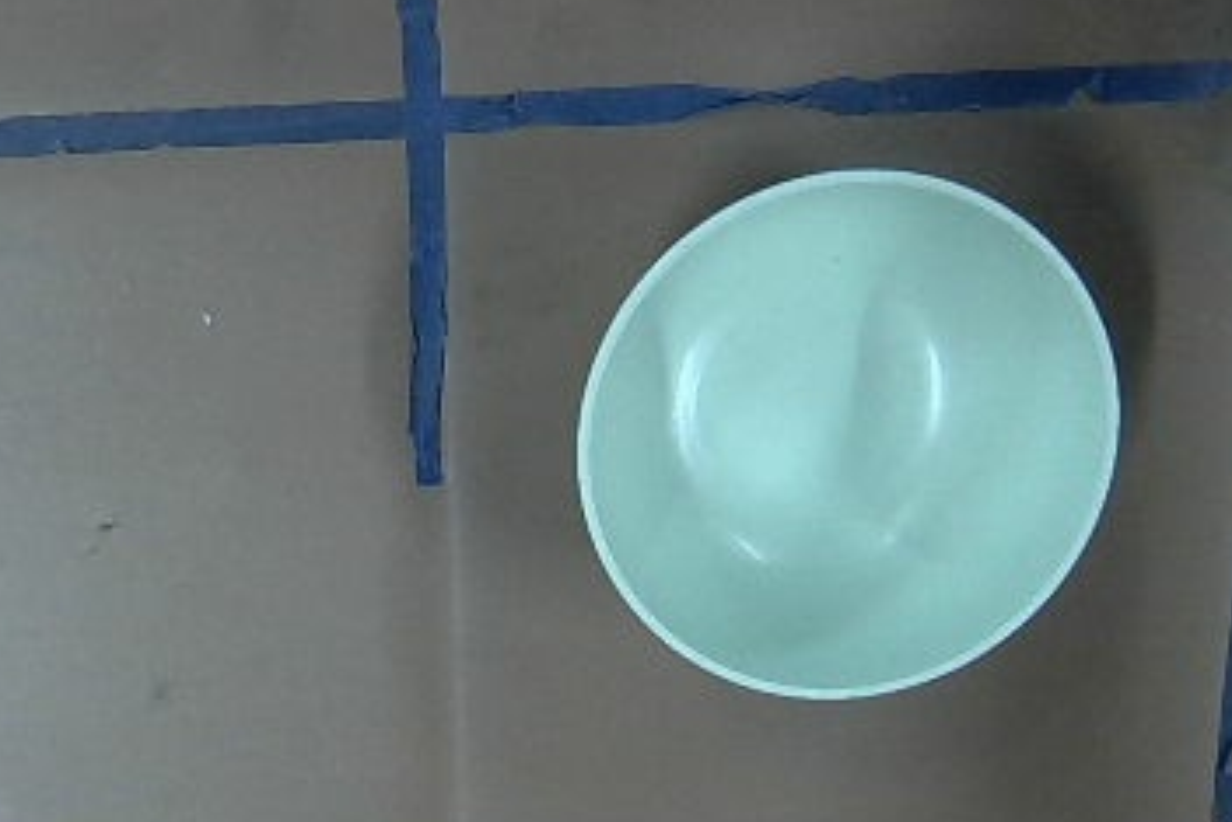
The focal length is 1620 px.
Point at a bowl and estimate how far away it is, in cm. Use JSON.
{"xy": [855, 414], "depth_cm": 45.3}
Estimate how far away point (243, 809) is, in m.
0.481
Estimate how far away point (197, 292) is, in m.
0.440
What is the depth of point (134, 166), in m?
0.430
